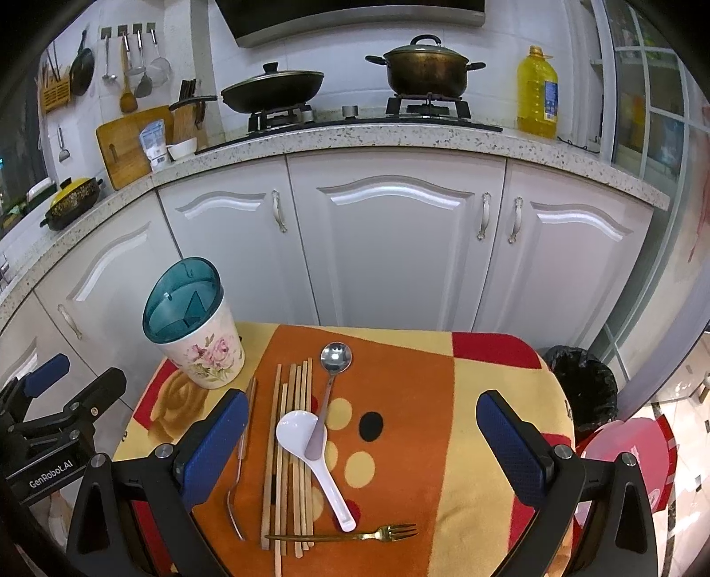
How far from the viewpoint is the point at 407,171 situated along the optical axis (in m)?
0.470

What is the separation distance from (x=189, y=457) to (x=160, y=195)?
846 millimetres

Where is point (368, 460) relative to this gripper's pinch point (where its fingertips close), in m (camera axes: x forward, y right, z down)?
(0.130, 0.010, 0.116)

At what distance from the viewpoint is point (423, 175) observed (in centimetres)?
47.1

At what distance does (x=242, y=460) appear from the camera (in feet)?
0.861

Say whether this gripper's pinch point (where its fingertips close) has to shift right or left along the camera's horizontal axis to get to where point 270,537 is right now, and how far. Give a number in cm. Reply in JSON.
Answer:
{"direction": "left", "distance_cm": 8.6}

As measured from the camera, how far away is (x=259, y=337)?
0.404 m

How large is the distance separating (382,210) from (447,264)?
0.637 feet

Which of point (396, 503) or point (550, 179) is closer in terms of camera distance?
point (396, 503)

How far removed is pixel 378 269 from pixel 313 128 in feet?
1.171

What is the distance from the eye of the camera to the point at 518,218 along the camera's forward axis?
0.466 meters

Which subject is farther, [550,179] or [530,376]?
[550,179]

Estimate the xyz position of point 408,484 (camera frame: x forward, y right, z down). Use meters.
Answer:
(0.236, 0.051, 0.171)

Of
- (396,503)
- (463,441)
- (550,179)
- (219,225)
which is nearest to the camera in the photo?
(396,503)

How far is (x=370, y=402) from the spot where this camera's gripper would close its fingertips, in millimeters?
195

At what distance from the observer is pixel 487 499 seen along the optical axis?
208 millimetres

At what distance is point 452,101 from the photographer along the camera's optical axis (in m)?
0.577

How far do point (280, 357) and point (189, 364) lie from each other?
0.130 meters

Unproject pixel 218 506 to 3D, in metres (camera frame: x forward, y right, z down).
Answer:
(0.218, -0.153, 0.210)

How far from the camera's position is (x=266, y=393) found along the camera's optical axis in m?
0.330

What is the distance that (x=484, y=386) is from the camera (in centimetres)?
30.8

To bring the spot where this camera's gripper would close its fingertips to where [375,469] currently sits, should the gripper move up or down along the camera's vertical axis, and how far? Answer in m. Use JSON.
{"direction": "down", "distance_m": 0.123}

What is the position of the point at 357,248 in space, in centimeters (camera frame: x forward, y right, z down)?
(62.2, 0.0, -15.5)

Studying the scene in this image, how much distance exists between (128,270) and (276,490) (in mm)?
700

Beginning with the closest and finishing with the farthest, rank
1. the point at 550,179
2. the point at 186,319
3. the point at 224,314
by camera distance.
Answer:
the point at 224,314
the point at 186,319
the point at 550,179

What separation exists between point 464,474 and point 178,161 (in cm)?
99.5

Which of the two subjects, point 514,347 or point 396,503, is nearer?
point 396,503
